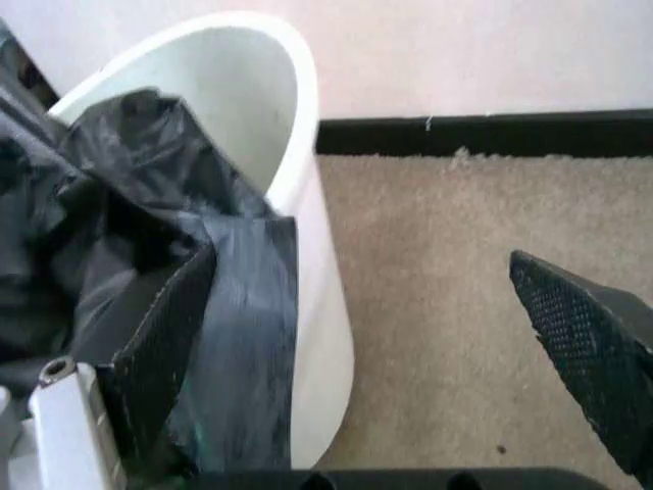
In this picture, how far from the camera is the spot at 275,133, in cm?

Looks like 30.6 cm.

Seen from the camera, which is farther off, the spot at 533,275 or the spot at 617,307?

That's the spot at 533,275.

Please tell me the depth of the spot at 608,317 as seen from the camera. Use cm.

Looks like 7.7 cm.

Range to the spot at 215,108, in cm?

Estimated at 32.2 cm.

The spot at 533,275 to the spot at 215,108, how far, in cm?

It comes to 29.7 cm.

closest to cam between the spot at 21,68 and the spot at 402,452?

Closer: the spot at 402,452

